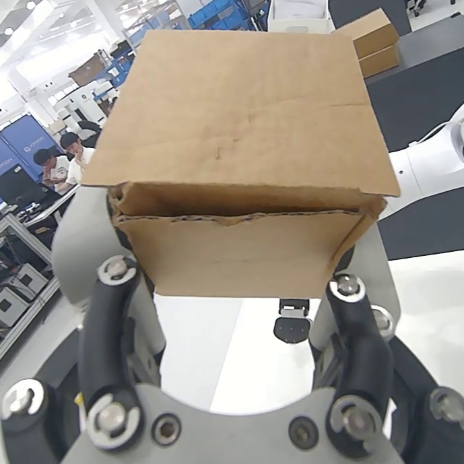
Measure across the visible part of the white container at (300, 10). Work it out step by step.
True size ≈ 20.6 cm
Opposite edges: (270, 9), (328, 9)
Apparent size = 328 - 270 = 58 px
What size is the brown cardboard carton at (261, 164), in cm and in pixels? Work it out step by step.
True size ≈ 8.3 cm
Opposite edges: (91, 161), (391, 167)
Apparent size = sqrt((391 - 91)^2 + (167 - 161)^2) = 300 px
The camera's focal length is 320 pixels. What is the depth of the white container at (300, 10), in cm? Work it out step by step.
Distance from the camera = focal length * true size / apparent size = 320 * 20.6 / 58 = 113.7 cm
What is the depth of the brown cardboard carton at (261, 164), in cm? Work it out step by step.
Distance from the camera = focal length * true size / apparent size = 320 * 8.3 / 300 = 8.9 cm
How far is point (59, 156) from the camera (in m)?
4.27
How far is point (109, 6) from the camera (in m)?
7.19
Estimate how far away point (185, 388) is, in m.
1.61
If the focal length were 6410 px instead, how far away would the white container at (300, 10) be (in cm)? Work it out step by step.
Distance from the camera = focal length * true size / apparent size = 6410 * 20.6 / 58 = 2276.7 cm
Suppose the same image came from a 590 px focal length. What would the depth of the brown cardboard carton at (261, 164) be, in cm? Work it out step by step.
Distance from the camera = focal length * true size / apparent size = 590 * 8.3 / 300 = 16.3 cm
